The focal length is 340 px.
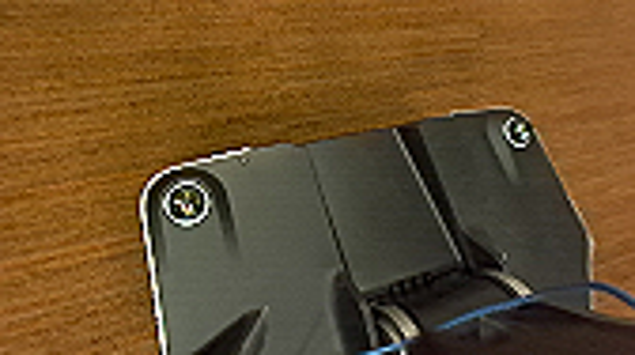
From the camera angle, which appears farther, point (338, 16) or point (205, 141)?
point (338, 16)

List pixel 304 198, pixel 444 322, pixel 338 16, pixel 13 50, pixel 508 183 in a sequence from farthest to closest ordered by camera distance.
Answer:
pixel 338 16 > pixel 13 50 > pixel 508 183 > pixel 304 198 > pixel 444 322

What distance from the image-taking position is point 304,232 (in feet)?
1.48

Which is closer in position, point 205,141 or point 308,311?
point 308,311

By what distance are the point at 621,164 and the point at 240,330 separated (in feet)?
4.18

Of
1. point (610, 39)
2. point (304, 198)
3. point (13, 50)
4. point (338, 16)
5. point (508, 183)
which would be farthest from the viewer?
point (610, 39)

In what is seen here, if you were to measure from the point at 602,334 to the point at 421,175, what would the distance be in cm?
32.1

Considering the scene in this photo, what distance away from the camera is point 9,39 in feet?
2.20

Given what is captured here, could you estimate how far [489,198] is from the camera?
0.54 metres

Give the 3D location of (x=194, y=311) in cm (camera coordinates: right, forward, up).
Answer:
(-14.2, 39.8, -15.6)

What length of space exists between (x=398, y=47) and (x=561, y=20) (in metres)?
0.55

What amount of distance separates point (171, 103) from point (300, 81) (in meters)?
0.29

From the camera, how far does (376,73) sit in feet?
2.84

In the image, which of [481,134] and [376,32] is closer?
[481,134]

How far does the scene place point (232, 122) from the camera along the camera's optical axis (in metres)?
0.74

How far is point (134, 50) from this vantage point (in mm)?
727

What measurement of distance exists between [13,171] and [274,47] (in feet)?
1.86

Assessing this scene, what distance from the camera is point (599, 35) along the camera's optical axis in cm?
105.1

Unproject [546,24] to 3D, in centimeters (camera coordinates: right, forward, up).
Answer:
(67.1, 100.6, 45.0)

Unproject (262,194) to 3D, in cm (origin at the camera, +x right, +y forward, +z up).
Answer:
(-7.3, 45.5, -2.3)

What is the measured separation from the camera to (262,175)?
0.46m

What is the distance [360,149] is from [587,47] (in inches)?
36.97

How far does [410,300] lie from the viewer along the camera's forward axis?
0.40 metres
